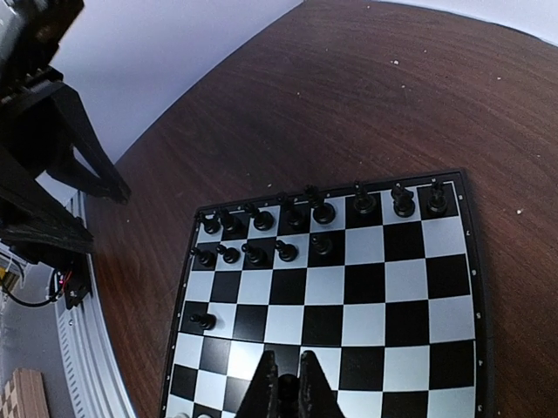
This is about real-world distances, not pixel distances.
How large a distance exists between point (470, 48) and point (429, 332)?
1.179ft

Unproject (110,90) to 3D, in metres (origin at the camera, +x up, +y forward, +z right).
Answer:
(0.234, 0.492, -0.346)

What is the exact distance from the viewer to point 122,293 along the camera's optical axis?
34.3cm

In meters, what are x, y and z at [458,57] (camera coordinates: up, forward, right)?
(0.193, 0.304, 0.227)

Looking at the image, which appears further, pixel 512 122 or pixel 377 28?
pixel 377 28

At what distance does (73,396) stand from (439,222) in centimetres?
49.4

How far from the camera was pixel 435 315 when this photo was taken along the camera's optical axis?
0.177m

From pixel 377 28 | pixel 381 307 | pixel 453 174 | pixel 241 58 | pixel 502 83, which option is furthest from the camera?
pixel 241 58

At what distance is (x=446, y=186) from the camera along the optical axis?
21.9cm

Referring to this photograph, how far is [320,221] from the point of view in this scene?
249 millimetres

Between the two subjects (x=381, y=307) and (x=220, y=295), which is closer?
(x=381, y=307)

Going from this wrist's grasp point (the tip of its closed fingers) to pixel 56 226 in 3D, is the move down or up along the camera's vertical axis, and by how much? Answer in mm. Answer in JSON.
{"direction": "up", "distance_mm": 44}

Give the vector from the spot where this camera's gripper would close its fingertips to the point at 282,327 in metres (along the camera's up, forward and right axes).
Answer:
(-0.041, 0.128, -0.002)

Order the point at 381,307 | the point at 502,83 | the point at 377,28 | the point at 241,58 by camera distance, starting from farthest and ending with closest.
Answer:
1. the point at 241,58
2. the point at 377,28
3. the point at 502,83
4. the point at 381,307

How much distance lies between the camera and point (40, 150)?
145 millimetres

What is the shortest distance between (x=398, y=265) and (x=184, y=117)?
0.442 meters

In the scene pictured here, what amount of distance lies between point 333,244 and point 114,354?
302 millimetres

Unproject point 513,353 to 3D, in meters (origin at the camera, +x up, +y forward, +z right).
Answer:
(-0.105, 0.148, 0.165)

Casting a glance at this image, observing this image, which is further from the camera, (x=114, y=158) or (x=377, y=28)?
(x=114, y=158)

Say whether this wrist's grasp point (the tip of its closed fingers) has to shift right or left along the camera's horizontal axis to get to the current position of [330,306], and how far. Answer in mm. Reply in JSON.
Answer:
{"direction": "right", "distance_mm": 34}

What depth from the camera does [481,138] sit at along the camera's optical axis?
241 millimetres

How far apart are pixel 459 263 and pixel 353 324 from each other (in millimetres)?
90

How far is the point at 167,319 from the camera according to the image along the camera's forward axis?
29.1 centimetres

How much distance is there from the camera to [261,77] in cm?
45.6

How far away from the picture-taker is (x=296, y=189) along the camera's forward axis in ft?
1.004

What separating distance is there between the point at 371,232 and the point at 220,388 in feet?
0.597

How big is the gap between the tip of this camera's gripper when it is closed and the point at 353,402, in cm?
12.1
